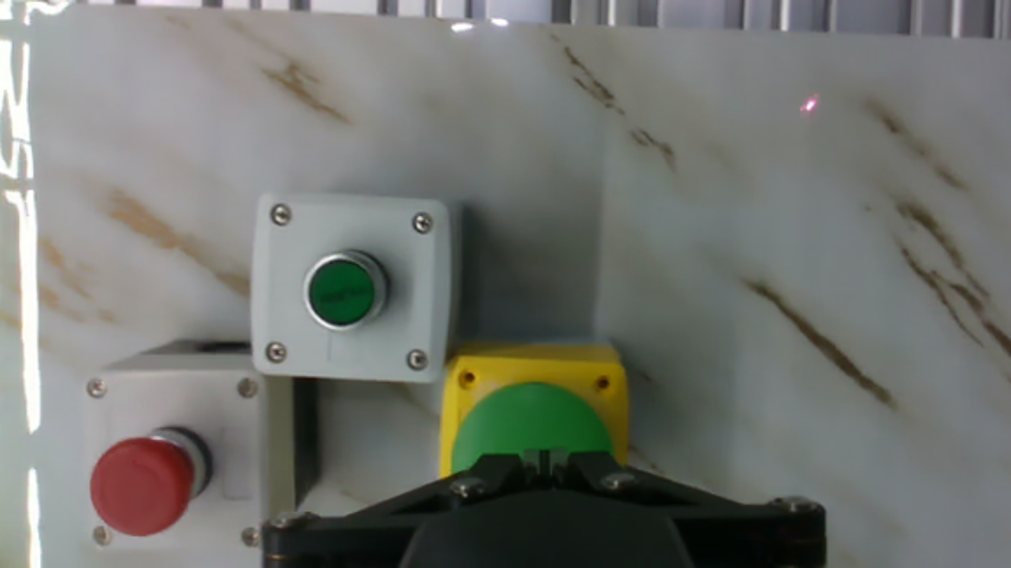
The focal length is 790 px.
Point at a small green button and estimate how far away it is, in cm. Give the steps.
Location: (345, 289)
Endpoints: (306, 290), (384, 290)
Apparent size = 384 − 306 = 78 px
Actual size ≈ 2.7 cm
Depth = focal length × actual size ÷ apparent size = 790 × 2.7 ÷ 78 = 27.3 cm
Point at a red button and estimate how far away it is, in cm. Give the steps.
Location: (141, 482)
Endpoints: (92, 487), (190, 487)
Apparent size = 190 − 92 = 98 px
Actual size ≈ 3.3 cm
Depth = focal length × actual size ÷ apparent size = 790 × 3.3 ÷ 98 = 26.6 cm
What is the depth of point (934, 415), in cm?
37.5
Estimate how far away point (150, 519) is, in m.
0.276
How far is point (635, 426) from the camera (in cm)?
37.4
